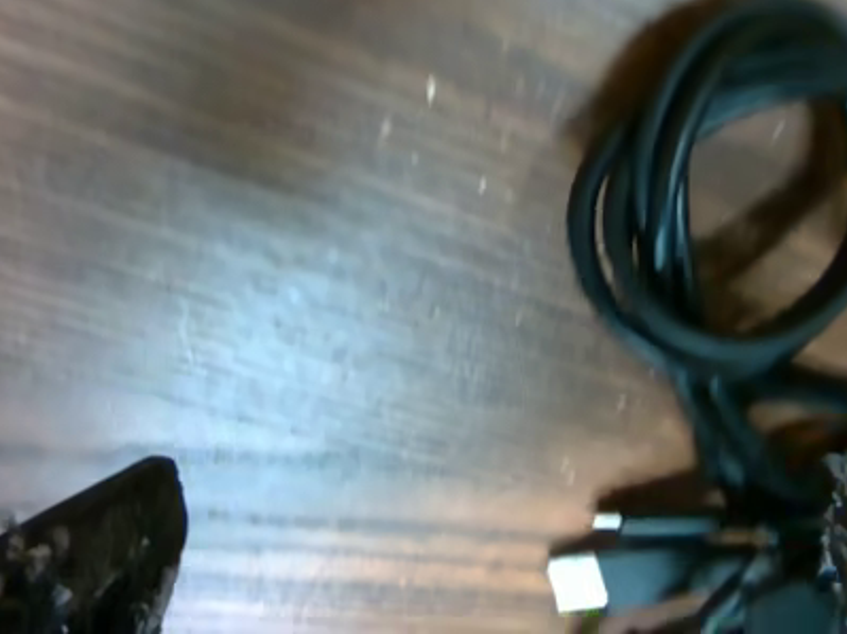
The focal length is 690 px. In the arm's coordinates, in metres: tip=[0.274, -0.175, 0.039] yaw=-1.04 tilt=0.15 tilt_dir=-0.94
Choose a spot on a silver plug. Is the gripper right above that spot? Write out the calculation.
Silver plug: pixel (578, 575)
Where the gripper would land: (475, 316)
Gap right in the picture ≈ 0.024 m
Gap up in the picture ≈ -0.076 m
Picture right, in the arm's axes = (cos(yaw), sin(yaw)) = (cos(-1.04), sin(-1.04)) = (0.506, -0.862)
Picture up, in the arm's axes = (-sin(yaw), cos(yaw)) = (0.862, 0.506)
Move = gap right × picture right + gap up × picture up = 0.024 × (0.506, -0.862) + (-0.076) × (0.862, 0.506) = (-0.053, -0.059) m
Goal = tip + move = (0.274, -0.175) + (-0.053, -0.059) = (0.221, -0.234) m
Length of the move = √((-0.053)² + (-0.059)²) = 0.079 m
Lined up (within 0.02 m)? 0.079 ≥ 0.02, so no
